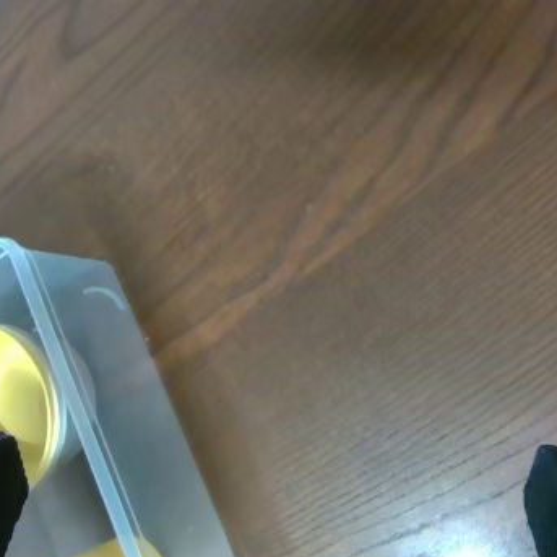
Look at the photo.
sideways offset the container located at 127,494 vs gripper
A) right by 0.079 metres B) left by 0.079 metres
B) left by 0.079 metres
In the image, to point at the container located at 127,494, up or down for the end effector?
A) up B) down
B) down
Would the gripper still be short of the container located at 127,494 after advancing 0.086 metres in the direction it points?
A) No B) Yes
B) Yes
